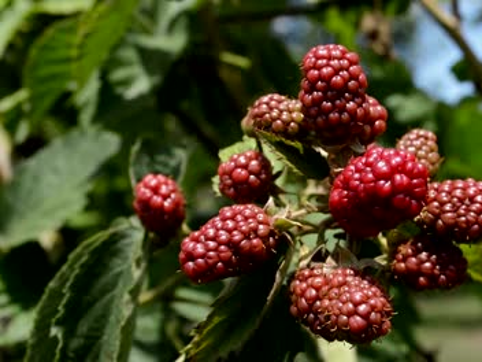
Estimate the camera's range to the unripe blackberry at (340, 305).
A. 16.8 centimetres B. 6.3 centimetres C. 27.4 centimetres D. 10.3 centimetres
C
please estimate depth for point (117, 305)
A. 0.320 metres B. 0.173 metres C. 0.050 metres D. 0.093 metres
A
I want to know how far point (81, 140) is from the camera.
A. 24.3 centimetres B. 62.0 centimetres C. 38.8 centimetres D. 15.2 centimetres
C
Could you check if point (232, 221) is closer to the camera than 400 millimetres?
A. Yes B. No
A
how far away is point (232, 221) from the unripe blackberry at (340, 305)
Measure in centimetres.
3.0 centimetres
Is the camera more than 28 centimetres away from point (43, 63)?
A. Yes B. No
A
